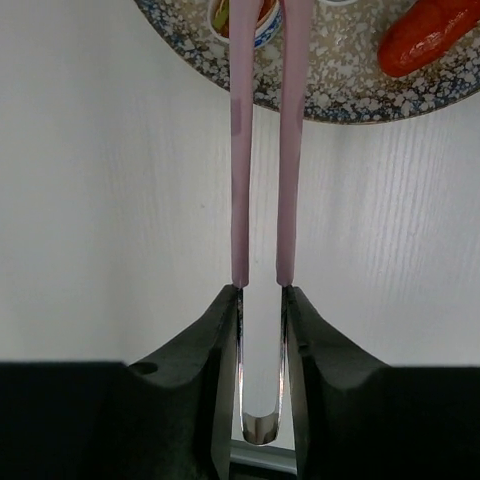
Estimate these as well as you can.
Q: Pushing the speckled plate at (350, 90) rightward: does that bring it nearer the image centre?
A: no
Q: If you were aiming the camera, would you swing it left or right to put the food at (427, 30) dead centre?
A: right
Q: Would someone who claims the speckled plate at (350, 90) lies left of the image centre be mistaken?
A: yes
